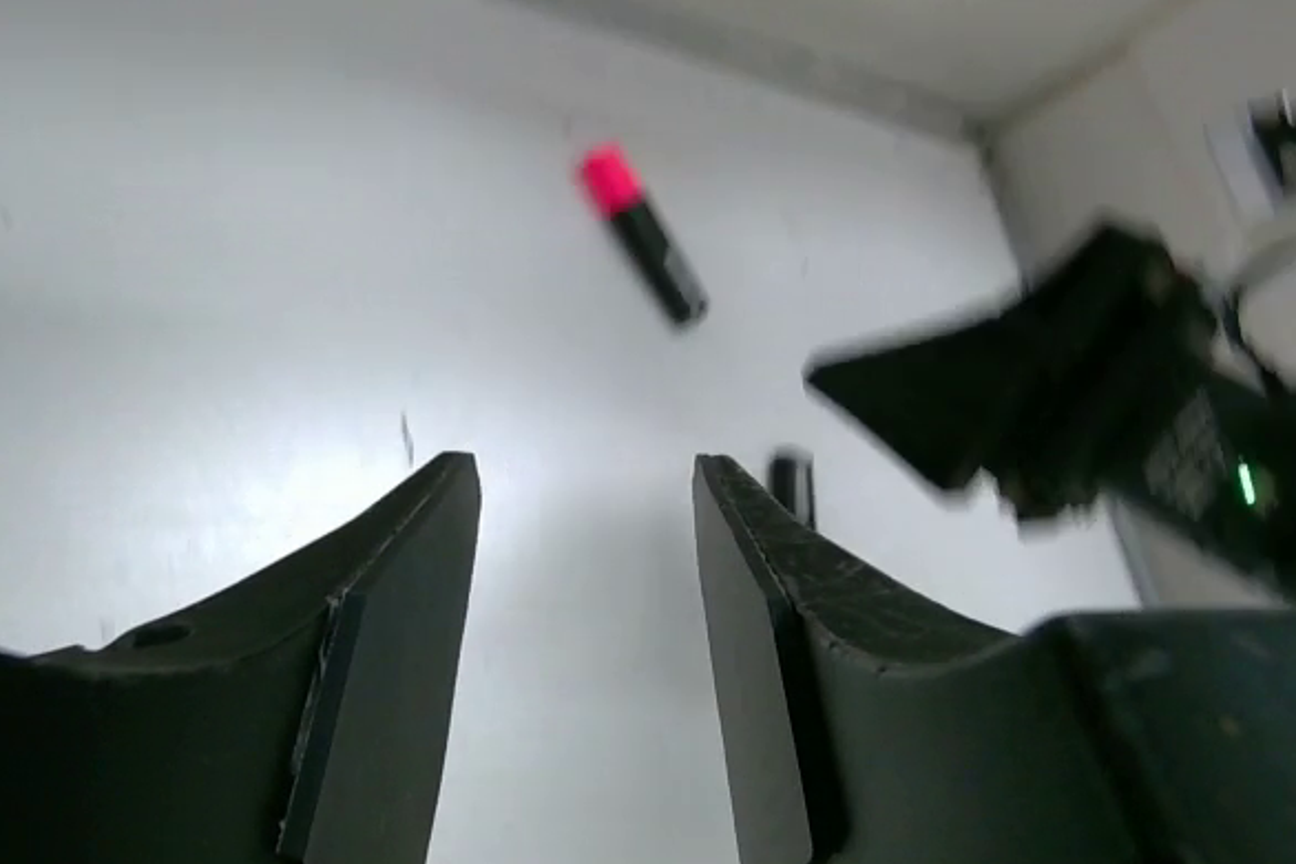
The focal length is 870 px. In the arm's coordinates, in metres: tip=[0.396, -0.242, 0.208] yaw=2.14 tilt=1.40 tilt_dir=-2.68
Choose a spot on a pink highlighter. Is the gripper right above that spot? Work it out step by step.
Pink highlighter: at (613, 184)
Where the gripper would land: (286, 649)
Error right in the picture ≈ 0.125 m
Error up in the picture ≈ 0.250 m
Picture right, in the arm's axes = (cos(yaw), sin(yaw)) = (cos(2.14), sin(2.14)) = (-0.539, 0.842)
Picture up, in the arm's axes = (-sin(yaw), cos(yaw)) = (-0.842, -0.539)
Move = error right · picture right + error up · picture up = 0.125 · (-0.539, 0.842) + 0.250 · (-0.842, -0.539) = (-0.278, -0.030) m
Target = tip + move = (0.396, -0.242) + (-0.278, -0.030) = (0.118, -0.272) m
Length of the move = √((-0.278)² + (-0.030)²) = 0.280 m
Lined up (within 0.02 m)? 0.280 ≥ 0.02, so no
